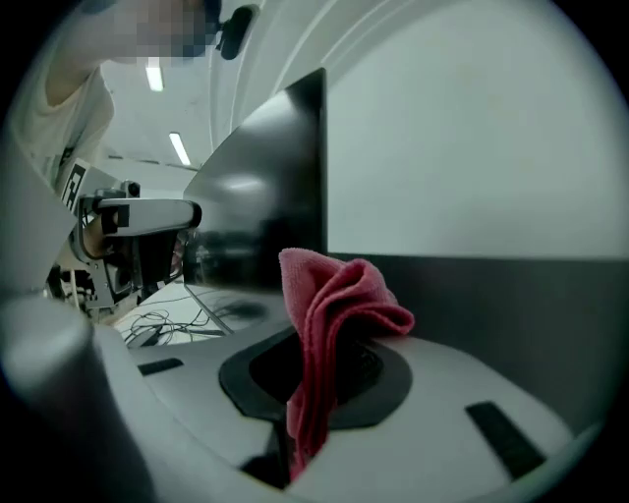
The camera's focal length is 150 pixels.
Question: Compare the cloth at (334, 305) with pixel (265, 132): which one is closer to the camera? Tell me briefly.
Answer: The cloth at (334, 305) is closest.

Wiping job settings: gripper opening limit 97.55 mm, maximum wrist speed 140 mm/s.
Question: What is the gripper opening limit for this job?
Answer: The gripper opening limit is 97.55 mm.

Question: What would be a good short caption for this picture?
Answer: Gripper holding a red cloth

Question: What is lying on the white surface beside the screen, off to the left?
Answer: Tangled dark cables

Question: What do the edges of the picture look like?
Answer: Dark, rounded fisheye corners

